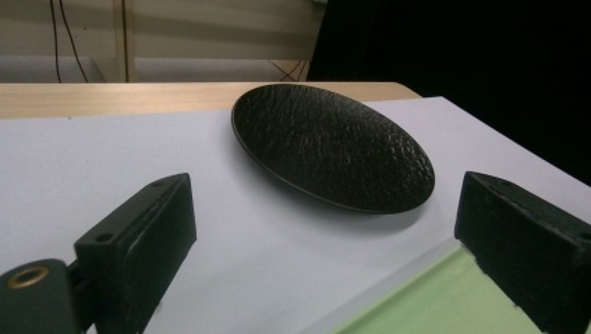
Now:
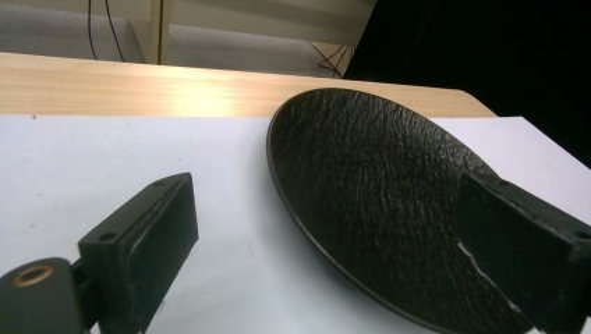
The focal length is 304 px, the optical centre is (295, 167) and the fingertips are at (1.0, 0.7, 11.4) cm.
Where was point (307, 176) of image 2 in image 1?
[262, 139]
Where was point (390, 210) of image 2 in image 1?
[324, 158]
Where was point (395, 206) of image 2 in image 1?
[328, 155]
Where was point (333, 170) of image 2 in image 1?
[282, 136]
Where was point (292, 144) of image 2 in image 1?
[249, 120]
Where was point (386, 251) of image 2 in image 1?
[320, 178]
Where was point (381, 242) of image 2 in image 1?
[316, 174]
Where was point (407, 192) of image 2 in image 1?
[338, 147]
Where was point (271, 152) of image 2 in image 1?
[234, 124]
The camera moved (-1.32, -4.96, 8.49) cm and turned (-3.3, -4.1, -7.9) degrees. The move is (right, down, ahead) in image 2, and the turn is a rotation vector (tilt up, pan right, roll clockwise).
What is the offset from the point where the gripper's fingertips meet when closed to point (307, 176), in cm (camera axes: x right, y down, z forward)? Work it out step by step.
In image 1: (262, 139)
Lens distortion: small
Corrected for the turn = (262, 139) rotated by (3.3, 4.1, 7.9) degrees = (289, 119)
Disparity in y = 119 - 176 = -57 px
Pixels from centre = 119 - 167 = -48 px
Depth = (focal length · move down - pixels from centre · move ahead) / disparity = (304 · (-4.96) - (-48) · 8.49) / (-57) = (-1507.84 - (-407.52)) / (-57) = -1100.32 / (-57) = 19.3 cm
Right of the camera = (x - centre x) · depth / focal length = (307 - 295) · 19.3 / 304 = 0.8 cm
Down from the camera = (y - centre y) · depth / focal length = (176 - 167) · 19.3 / 304 = 0.6 cm
Offset = (right, down, depth) - fingertips = (0.8, 0.6, 19.3) - (1.0, 0.7, 11.4) = (-0.2, -0.1, 7.9) cm
Would the fingertips close on that exact spot? no
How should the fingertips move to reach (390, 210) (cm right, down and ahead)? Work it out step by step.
In image 1: (324, 158)
Lens distortion: small
Corrected for the turn = (324, 158) rotated by (3.3, 4.1, 7.9) degrees = (348, 146)
Disparity in y = 146 - 210 = -64 px
Pixels from centre = 146 - 167 = -21 px
Depth = (focal length · move down - pixels from centre · move ahead) / disparity = (304 · (-4.96) - (-21) · 8.49) / (-64) = (-1507.84 - (-178.29)) / (-64) = -1329.55 / (-64) = 20.8 cm
Right of the camera = (x - centre x) · depth / focal length = (390 - 295) · 20.8 / 304 = 6.5 cm
Down from the camera = (y - centre y) · depth / focal length = (210 - 167) · 20.8 / 304 = 2.9 cm
Offset = (right, down, depth) - fingertips = (6.5, 2.9, 20.8) - (1.0, 0.7, 11.4) = (5.5, 2.2, 9.4) cm
Would the fingertips close on that exact spot? no
